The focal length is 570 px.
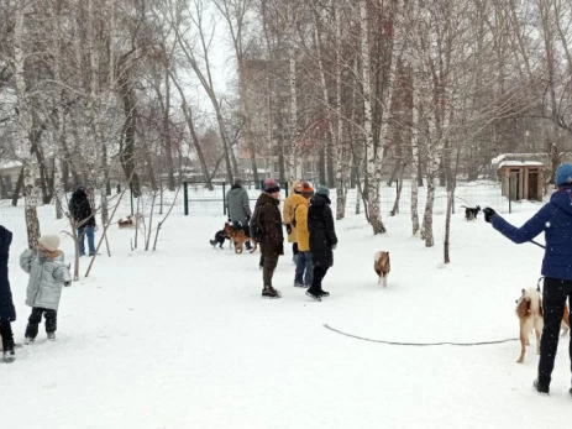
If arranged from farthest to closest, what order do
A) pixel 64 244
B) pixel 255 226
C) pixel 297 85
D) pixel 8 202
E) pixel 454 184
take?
1. pixel 8 202
2. pixel 297 85
3. pixel 64 244
4. pixel 454 184
5. pixel 255 226

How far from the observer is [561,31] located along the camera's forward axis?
3007 cm

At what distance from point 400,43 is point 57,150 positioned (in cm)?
902

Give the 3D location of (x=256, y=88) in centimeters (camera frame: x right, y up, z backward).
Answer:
(-150, 639, -2908)

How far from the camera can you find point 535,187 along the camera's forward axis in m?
21.8

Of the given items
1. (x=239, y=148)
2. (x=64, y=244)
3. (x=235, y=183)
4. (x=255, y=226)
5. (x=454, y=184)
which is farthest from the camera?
(x=239, y=148)

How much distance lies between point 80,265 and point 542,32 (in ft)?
80.2

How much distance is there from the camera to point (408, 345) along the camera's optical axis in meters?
5.46

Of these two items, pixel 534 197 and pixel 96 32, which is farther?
pixel 534 197

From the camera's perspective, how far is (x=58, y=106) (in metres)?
13.5

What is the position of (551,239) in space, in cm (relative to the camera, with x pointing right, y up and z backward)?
(187, -17, -398)

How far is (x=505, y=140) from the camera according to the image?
28792 millimetres

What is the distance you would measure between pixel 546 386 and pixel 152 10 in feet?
81.3

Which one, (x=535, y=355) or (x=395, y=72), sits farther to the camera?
(x=395, y=72)

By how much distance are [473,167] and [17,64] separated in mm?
22993

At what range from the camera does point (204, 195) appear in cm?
2670

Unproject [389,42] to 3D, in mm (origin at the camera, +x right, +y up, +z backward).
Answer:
(2573, 4256, -14120)

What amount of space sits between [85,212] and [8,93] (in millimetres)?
8456

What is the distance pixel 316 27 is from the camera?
1687 cm

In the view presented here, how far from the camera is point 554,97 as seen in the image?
26244 mm

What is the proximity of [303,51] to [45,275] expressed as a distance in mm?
12173

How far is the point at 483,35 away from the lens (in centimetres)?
1130

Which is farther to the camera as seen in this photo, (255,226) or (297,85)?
(297,85)
